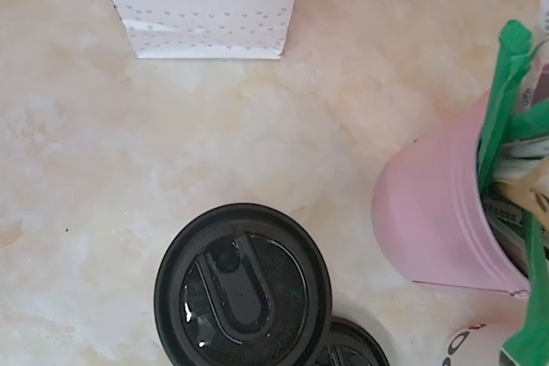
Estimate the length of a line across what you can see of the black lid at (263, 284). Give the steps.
Real size ≈ 8.7 cm
Endpoints: (167, 354), (316, 246)
Size in the image = sqrt((316 - 167)^2 + (354 - 246)^2) = 184 px
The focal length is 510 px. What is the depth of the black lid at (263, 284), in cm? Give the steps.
Depth = focal length * real size / size in the image = 510 * 8.7 / 184 = 24.1 cm
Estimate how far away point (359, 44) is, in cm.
39.7
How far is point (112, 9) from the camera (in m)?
0.395
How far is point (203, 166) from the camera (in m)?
0.376
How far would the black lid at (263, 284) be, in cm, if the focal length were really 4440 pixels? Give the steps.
Depth = focal length * real size / size in the image = 4440 * 8.7 / 184 = 209.9 cm
